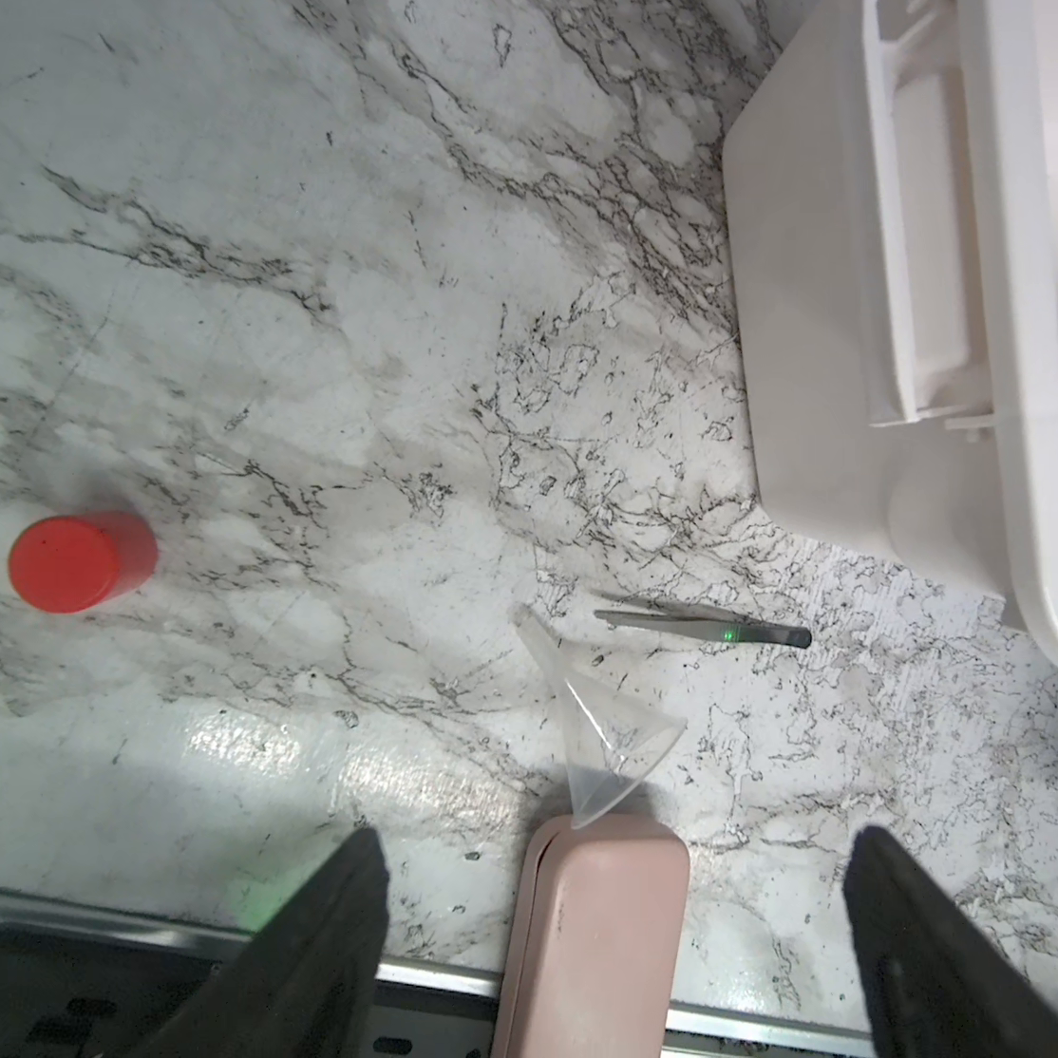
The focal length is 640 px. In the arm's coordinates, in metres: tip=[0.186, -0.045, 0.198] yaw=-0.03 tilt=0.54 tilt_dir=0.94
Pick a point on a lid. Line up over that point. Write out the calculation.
Lid: pixel (65, 557)
Going straight down, the gripper lands at: (461, 618)
Error right in the picture ≈ -0.127 m
Error up in the picture ≈ 0.034 m
Picture right, in the arm's axes = (cos(yaw), sin(yaw)) = (cos(-0.03), sin(-0.03)) = (1.000, -0.030)
Picture up, in the arm's axes = (-sin(yaw), cos(yaw)) = (0.030, 1.000)
Move = error right × picture right + error up × picture up = -0.127 × (1.000, -0.030) + 0.034 × (0.030, 1.000) = (-0.126, 0.038) m
Goal = tip + move = (0.186, -0.045) + (-0.126, 0.038) = (0.060, -0.007) m
Length of the move = √((-0.126)² + 0.038²) = 0.132 m
Already lined up (within 0.02 m)? 0.132 ≥ 0.02, so no
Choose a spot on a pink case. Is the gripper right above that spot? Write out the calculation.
Pink case: pixel (602, 894)
Going straight down, the gripper lands at: (461, 618)
Error right in the picture ≈ 0.052 m
Error up in the picture ≈ -0.103 m
Picture right, in the arm's axes = (cos(yaw), sin(yaw)) = (cos(-0.03), sin(-0.03)) = (1.000, -0.030)
Picture up, in the arm's axes = (-sin(yaw), cos(yaw)) = (0.030, 1.000)
Move = error right × picture right + error up × picture up = 0.052 × (1.000, -0.030) + (-0.103) × (0.030, 1.000) = (0.049, -0.105) m
Goal = tip + move = (0.186, -0.045) + (0.049, -0.105) = (0.235, -0.150) m
Length of the move = √(0.049² + (-0.105)²) = 0.116 m
Lined up (within 0.02 m)? 0.116 ≥ 0.02, so no
